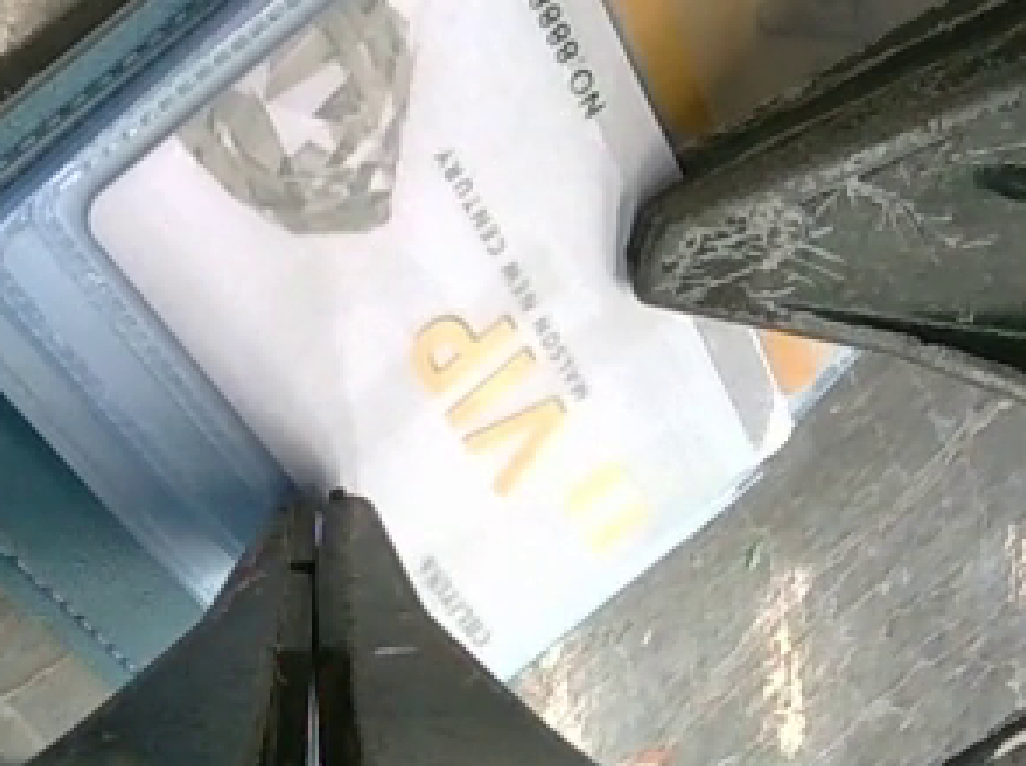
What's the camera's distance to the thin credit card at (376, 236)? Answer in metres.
Roughly 0.142 metres.

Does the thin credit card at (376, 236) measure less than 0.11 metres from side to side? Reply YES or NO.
YES.

